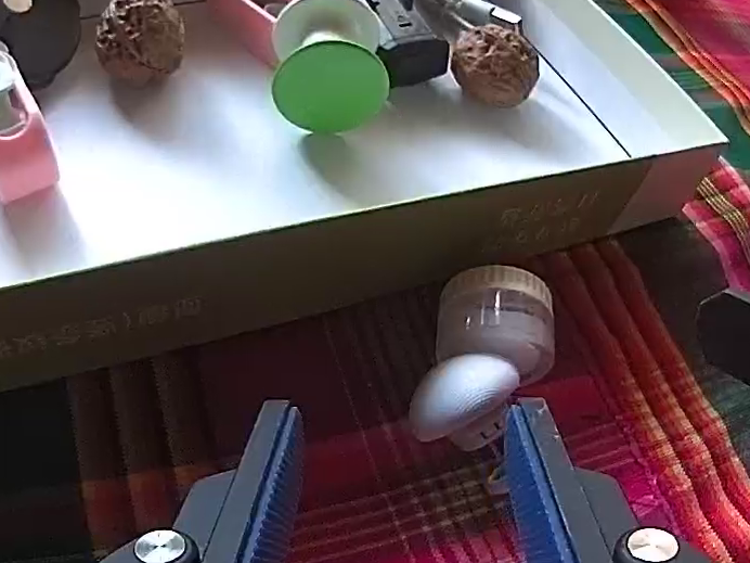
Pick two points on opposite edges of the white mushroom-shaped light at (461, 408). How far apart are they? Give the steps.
Actual size ~ 1.9 cm
Endpoints: (455, 443), (472, 355)
Size in pixels = sqrt((472 - 455)**2 + (443 - 355)**2) = 90 px
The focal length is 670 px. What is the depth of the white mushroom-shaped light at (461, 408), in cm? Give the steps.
Distance from the camera = focal length * actual size / size in pixels = 670 * 1.9 / 90 = 14.1 cm
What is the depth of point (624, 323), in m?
0.182
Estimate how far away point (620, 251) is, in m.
0.199
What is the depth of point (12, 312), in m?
0.112
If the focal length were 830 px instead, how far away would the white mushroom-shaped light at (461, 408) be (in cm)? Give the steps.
Distance from the camera = focal length * actual size / size in pixels = 830 * 1.9 / 90 = 17.5 cm
